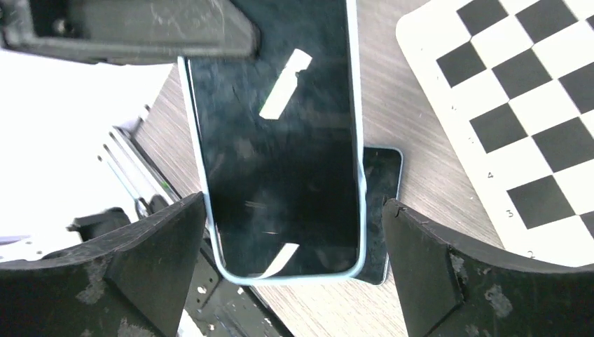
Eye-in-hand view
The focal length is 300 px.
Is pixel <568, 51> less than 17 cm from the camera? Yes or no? no
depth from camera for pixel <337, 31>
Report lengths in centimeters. 12.3
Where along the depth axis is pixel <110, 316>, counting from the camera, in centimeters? 7.5
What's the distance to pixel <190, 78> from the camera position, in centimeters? 13.5
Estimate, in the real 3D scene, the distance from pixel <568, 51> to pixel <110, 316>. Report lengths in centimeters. 36.4
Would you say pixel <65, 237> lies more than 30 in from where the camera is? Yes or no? no
